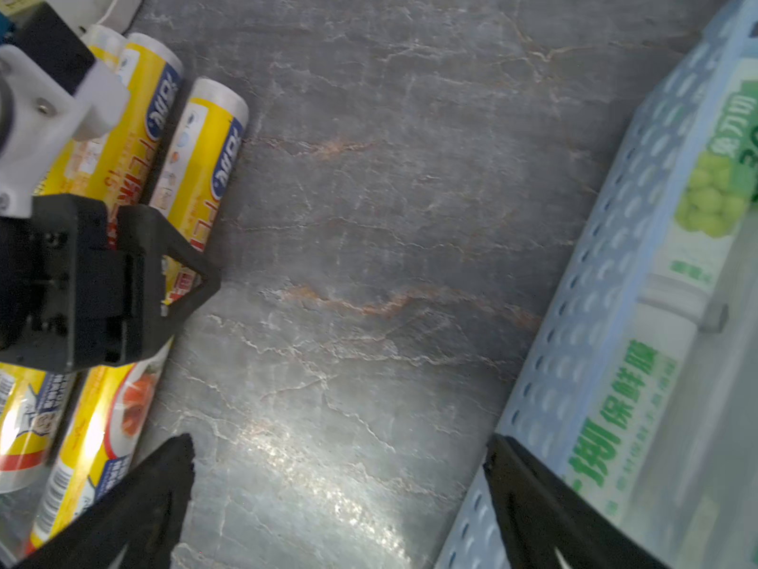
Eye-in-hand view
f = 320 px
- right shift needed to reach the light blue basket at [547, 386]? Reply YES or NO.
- YES
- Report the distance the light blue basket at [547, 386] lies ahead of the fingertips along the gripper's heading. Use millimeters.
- 46 mm
